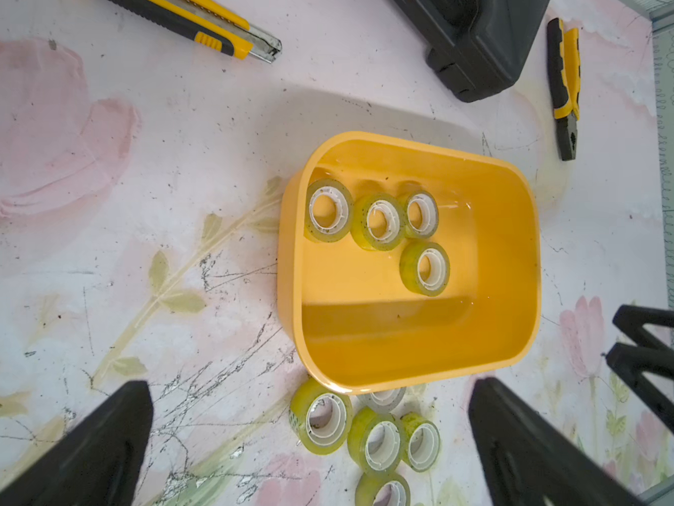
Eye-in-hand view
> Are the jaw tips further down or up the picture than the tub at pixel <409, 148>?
down
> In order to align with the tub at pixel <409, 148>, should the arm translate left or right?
right
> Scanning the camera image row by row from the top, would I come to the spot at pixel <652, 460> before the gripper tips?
no
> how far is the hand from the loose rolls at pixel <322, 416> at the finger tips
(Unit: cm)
20.7 centimetres
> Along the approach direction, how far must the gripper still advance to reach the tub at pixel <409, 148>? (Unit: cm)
18.4 centimetres
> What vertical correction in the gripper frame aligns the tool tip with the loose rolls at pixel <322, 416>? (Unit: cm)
down by 17.5 centimetres
